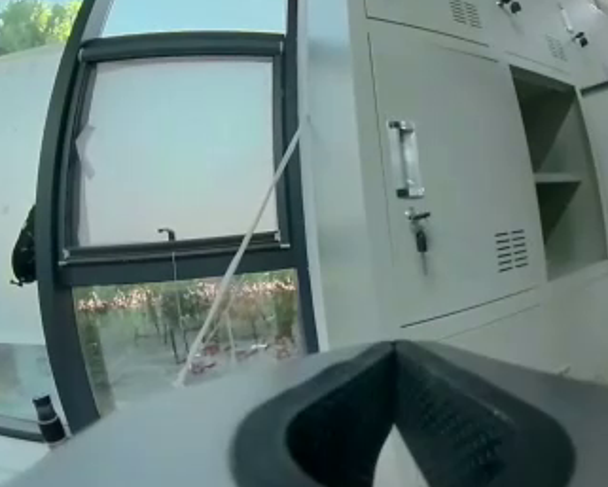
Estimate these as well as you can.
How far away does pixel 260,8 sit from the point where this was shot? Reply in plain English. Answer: Roughly 104.2 centimeters from the viewpoint.
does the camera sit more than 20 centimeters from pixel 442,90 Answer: yes
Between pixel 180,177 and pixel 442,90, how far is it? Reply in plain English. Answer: Roughly 91.1 centimeters.
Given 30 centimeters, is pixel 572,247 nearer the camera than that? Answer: no
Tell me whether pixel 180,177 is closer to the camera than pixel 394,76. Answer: no
